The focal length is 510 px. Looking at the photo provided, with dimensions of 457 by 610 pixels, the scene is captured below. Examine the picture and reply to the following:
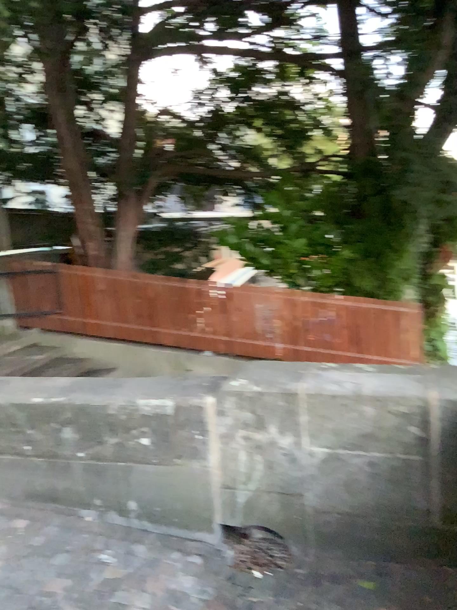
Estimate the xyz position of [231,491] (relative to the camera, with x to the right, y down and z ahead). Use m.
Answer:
(0.02, 0.95, 2.49)

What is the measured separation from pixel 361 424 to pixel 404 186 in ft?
7.22

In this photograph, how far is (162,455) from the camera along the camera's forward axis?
102 inches

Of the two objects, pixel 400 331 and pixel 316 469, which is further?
pixel 400 331

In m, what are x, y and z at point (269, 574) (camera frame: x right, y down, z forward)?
(0.19, 1.25, 2.30)

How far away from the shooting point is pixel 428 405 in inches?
83.3

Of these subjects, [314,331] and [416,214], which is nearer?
[314,331]

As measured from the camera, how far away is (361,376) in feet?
7.43

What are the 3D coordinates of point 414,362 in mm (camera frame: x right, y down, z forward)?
(917, 313, 2490)

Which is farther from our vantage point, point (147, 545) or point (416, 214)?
point (416, 214)

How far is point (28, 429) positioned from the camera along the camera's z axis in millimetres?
2812

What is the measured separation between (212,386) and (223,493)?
532 millimetres

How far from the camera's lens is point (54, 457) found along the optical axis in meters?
2.79

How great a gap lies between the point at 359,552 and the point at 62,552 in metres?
1.41

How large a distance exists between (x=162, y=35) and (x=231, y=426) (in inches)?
112

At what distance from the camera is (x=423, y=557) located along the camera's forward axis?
2186 mm

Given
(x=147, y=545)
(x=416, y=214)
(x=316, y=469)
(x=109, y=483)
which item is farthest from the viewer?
(x=416, y=214)

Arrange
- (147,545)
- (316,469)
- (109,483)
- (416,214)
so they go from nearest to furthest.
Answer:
1. (316,469)
2. (147,545)
3. (109,483)
4. (416,214)

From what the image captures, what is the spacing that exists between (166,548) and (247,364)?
0.99 metres

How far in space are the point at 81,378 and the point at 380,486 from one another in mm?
1797

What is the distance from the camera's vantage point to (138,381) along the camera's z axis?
2943 mm

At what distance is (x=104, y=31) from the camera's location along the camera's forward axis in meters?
3.87

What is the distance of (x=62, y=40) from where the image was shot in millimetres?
3609
